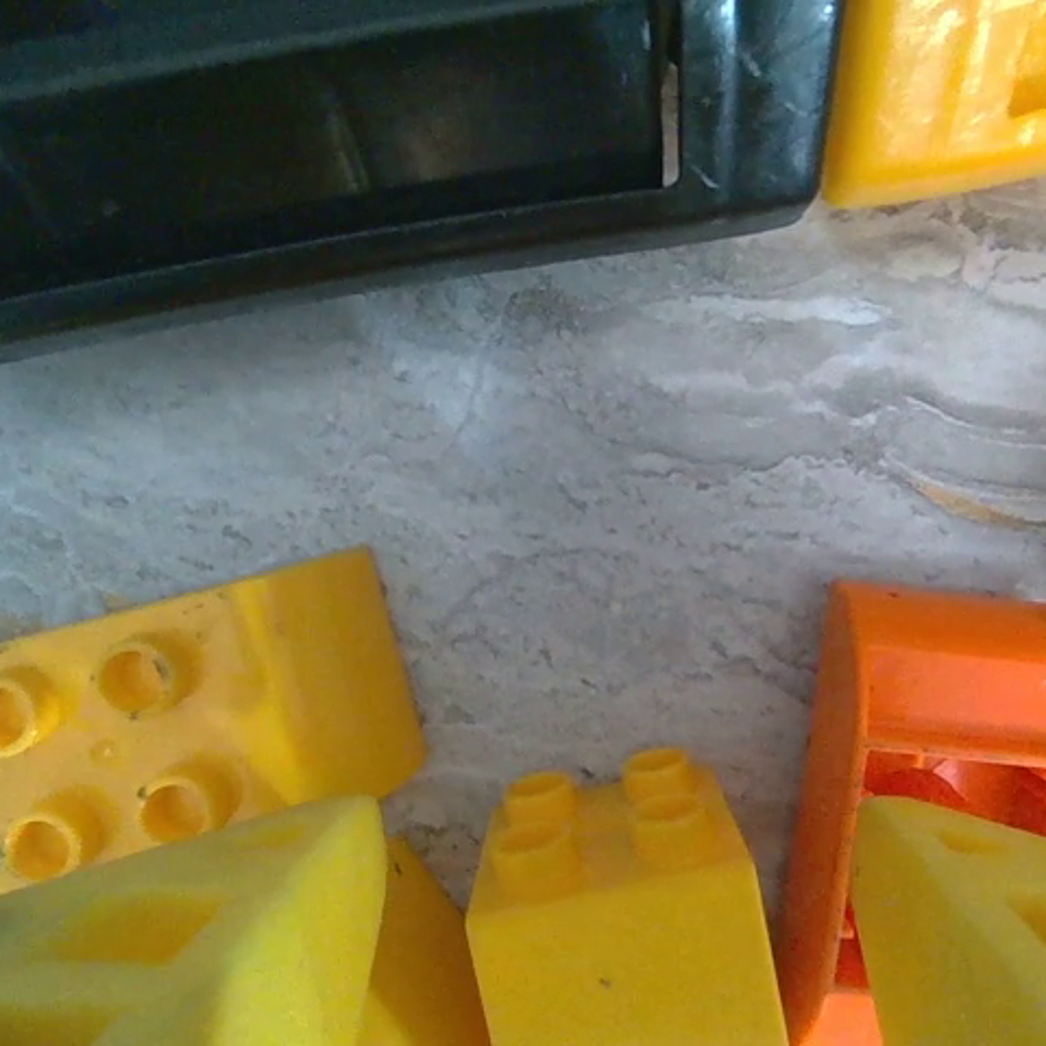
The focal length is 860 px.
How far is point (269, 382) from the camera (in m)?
0.116
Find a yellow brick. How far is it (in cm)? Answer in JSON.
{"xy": [606, 918], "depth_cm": 8.9}
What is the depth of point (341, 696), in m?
0.106
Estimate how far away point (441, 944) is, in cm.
11.0
